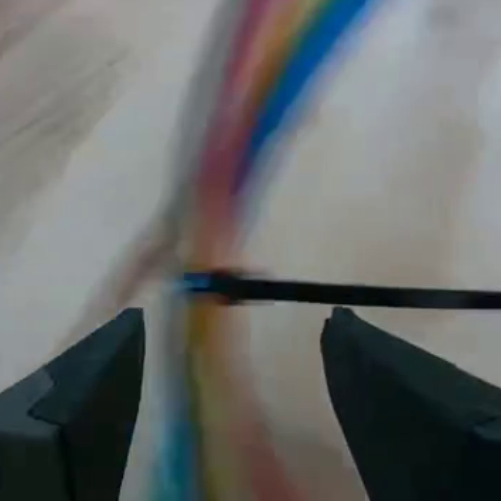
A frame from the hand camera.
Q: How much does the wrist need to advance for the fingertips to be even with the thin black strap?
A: The along-axis distance from the fingertips to the thin black strap works out to 0.04 m.
